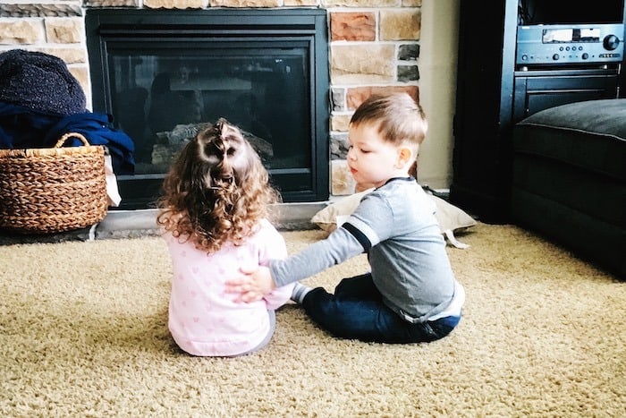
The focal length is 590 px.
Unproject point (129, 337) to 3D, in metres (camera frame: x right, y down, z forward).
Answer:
(-0.38, 0.26, 1.21)

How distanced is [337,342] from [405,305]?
0.51 ft

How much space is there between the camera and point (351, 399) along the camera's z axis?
3.14 feet

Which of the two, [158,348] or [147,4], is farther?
[147,4]

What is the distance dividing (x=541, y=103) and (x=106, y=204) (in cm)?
161

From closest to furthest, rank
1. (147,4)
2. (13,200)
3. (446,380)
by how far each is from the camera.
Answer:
1. (446,380)
2. (13,200)
3. (147,4)

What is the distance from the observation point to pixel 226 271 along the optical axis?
106cm

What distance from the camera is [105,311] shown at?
1.35m

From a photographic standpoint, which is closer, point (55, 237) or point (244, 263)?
point (244, 263)

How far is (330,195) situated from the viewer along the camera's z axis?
2.54 meters

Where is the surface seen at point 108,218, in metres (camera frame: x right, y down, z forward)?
(-0.79, 0.04, 2.27)

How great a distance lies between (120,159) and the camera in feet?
7.07

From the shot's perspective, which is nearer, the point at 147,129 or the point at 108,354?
the point at 108,354

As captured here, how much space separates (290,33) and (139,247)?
1066mm

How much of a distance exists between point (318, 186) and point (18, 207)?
1155 mm

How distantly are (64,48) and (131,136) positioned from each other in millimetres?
409

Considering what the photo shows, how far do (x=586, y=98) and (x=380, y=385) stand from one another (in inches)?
62.3

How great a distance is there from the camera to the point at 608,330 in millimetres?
1212

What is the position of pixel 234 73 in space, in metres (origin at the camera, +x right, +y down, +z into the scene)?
(-0.32, -0.56, 2.44)

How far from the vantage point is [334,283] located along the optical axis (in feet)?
5.06

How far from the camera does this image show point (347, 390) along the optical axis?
986mm

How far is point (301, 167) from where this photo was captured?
2527 millimetres

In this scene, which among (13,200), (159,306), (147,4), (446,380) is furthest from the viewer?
(147,4)
